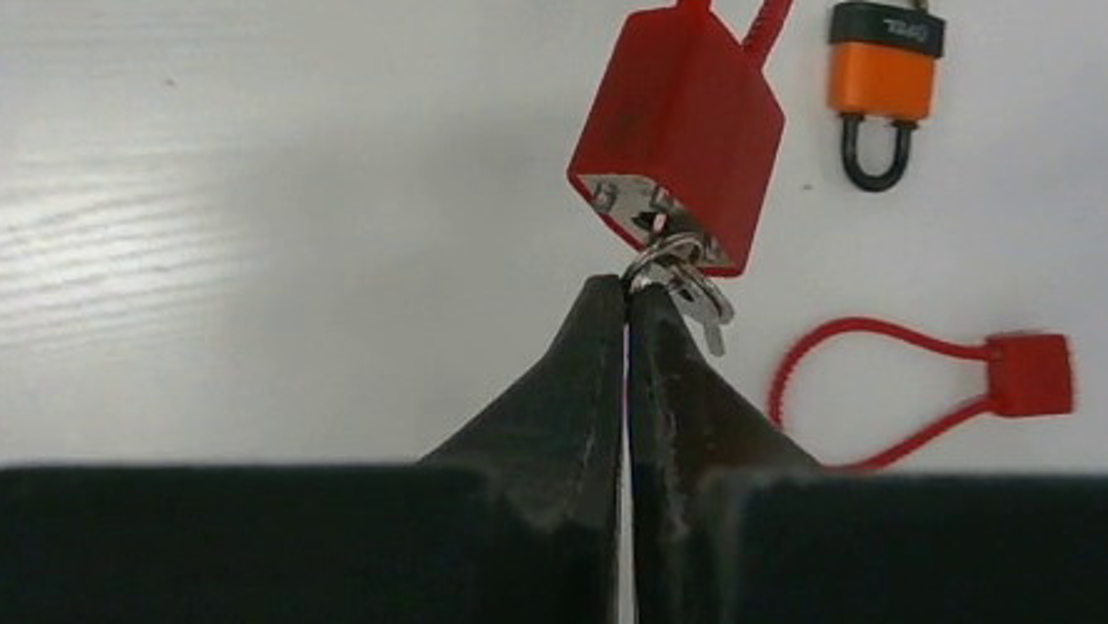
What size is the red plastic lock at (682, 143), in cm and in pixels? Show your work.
Actual size ~ 3.5 cm
Edges: (648, 244), (722, 26)
Size in the image = sqrt((722 - 648)**2 + (244 - 26)**2) = 230 px
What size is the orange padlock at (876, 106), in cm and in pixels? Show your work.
Actual size ~ 7.1 cm
Edges: (865, 187), (890, 7)
Size in the image = sqrt((890 - 865)**2 + (187 - 7)**2) = 182 px
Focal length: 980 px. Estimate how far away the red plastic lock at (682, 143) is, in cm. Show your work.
Depth = focal length * actual size / size in the image = 980 * 3.5 / 230 = 14.9 cm
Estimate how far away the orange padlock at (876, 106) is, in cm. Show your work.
Depth = focal length * actual size / size in the image = 980 * 7.1 / 182 = 38.2 cm
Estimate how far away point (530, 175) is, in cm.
34.8
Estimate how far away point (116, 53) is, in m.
0.301
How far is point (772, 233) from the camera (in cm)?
38.2
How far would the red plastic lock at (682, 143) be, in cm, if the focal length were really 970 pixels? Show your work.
Depth = focal length * actual size / size in the image = 970 * 3.5 / 230 = 14.8 cm
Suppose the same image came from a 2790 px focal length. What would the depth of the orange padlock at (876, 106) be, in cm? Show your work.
Depth = focal length * actual size / size in the image = 2790 * 7.1 / 182 = 108.8 cm
